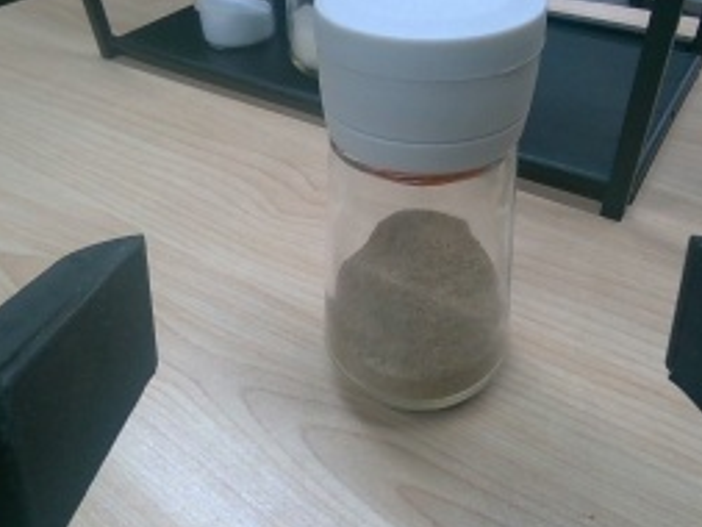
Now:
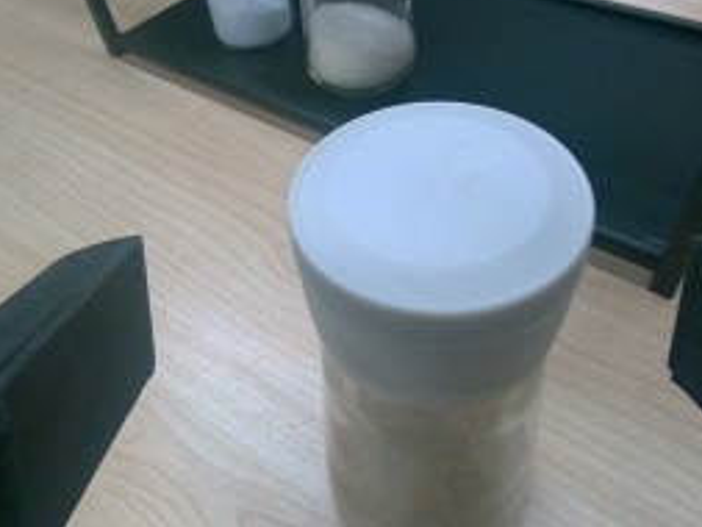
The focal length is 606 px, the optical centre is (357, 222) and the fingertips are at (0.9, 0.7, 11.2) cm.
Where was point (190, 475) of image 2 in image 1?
[194, 363]
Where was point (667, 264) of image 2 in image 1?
[610, 192]
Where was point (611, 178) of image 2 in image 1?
[559, 133]
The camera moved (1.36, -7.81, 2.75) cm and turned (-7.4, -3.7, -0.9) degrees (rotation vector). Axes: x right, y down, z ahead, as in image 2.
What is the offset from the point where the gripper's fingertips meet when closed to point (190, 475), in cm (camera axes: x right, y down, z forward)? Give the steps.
In image 1: (194, 363)
Lens distortion: small
With the camera's turn undone = (194, 363) rotated by (7.4, 3.7, 0.9) degrees = (237, 279)
Shift in y = 279 − 475 = -196 px
Pixels from centre = 279 − 222 = 57 px
Depth = (focal length × move down − pixels from centre × move ahead) ÷ shift = (606 × (-7.81) − 57 × 2.75) ÷ (-196) = (-4732.86 − 156.75) ÷ (-196) = -4889.61 ÷ (-196) = 24.9 cm
Right of the camera = (x − centre x) × depth ÷ focal length = (190 − 357) × 24.9 ÷ 606 = -6.9 cm
Down from the camera = (y − centre y) × depth ÷ focal length = (475 − 222) × 24.9 ÷ 606 = 10.4 cm
From the fingertips = (right, down, depth) − fingertips = (-6.9, 10.4, 24.9) − (0.9, 0.7, 11.2) = (-7.8, 9.7, 13.7) cm
Is that point where the fingertips would close? no
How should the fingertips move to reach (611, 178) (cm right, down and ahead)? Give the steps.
In image 1: (559, 133)
Lens distortion: small
With the camera's turn undone = (559, 133) rotated by (7.4, 3.7, 0.9) degrees = (612, 51)
Shift in y = 51 − 178 = -127 px
Pixels from centre = 51 − 222 = -171 px
Depth = (focal length × move down − pixels from centre × move ahead) ÷ shift = (606 × (-7.81) − (-171) × 2.75) ÷ (-127) = (-4732.86 − (-470.25)) ÷ (-127) = -4262.61 ÷ (-127) = 33.6 cm
Right of the camera ≈ 14.2 cm
Down from the camera ≈ -2.4 cm
From the fingertips = (right, down, depth) − fingertips = (14.2, -2.4, 33.6) − (0.9, 0.7, 11.2) = (13.3, -3.1, 22.4) cm
Is that point where the fingertips would close? no
